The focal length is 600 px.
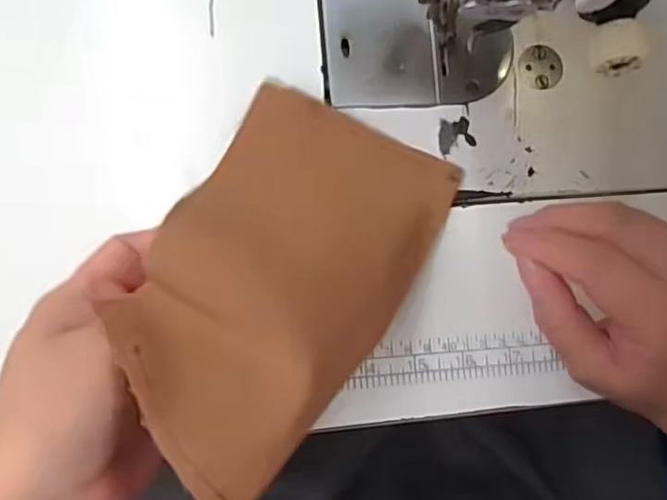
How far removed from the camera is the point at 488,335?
30.8cm

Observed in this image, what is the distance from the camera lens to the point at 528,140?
0.322 m

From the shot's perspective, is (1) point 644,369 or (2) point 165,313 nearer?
(1) point 644,369

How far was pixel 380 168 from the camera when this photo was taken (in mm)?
317

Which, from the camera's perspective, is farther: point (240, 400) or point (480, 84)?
point (480, 84)

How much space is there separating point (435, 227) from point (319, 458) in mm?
215

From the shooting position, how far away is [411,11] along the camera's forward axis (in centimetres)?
33.2

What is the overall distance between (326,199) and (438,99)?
86 millimetres

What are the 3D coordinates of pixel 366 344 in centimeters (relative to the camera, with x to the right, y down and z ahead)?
(1.6, 4.2, 26.3)

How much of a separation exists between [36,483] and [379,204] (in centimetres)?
18.4

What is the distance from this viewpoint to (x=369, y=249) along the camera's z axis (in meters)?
0.281

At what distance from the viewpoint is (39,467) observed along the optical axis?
0.227m

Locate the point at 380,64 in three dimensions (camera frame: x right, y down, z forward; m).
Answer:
(0.028, -0.098, 0.332)

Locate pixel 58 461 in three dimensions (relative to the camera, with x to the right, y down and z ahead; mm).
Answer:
(-96, 77, 230)

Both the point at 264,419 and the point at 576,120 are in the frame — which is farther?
the point at 576,120

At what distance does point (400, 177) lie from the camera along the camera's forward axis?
12.47 inches

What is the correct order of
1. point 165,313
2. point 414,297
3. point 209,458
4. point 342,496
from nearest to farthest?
point 209,458, point 165,313, point 414,297, point 342,496

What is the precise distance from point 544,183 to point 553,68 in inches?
2.55

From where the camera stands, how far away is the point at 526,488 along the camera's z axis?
450mm

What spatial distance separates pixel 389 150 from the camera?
0.322m

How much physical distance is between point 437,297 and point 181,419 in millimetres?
141

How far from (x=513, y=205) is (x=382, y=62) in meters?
0.103

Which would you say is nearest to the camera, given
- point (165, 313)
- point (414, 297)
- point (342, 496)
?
point (165, 313)
